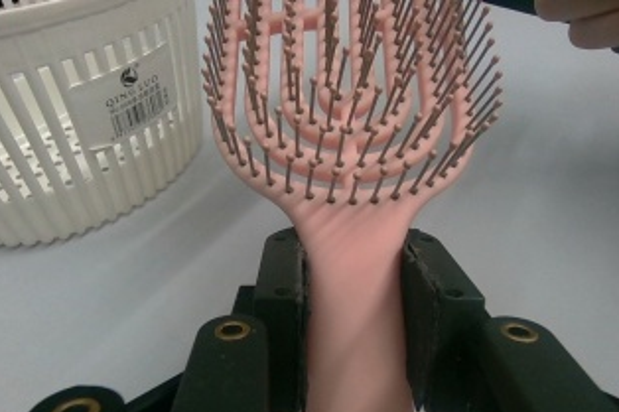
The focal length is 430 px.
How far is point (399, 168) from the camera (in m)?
0.091
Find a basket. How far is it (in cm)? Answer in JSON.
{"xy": [48, 103], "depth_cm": 15.1}
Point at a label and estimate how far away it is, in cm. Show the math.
Location: (125, 97)
Opposite edges: (114, 72), (140, 127)
Size in the image = √((140 − 114)² + (127 − 72)²) = 61 px
Actual size ≈ 2.6 cm
Depth = focal length × actual size ÷ size in the image = 430 × 2.6 ÷ 61 = 18.3 cm
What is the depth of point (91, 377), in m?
0.162
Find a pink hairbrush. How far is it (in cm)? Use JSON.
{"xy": [349, 170], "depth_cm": 9.2}
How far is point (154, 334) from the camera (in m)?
0.176
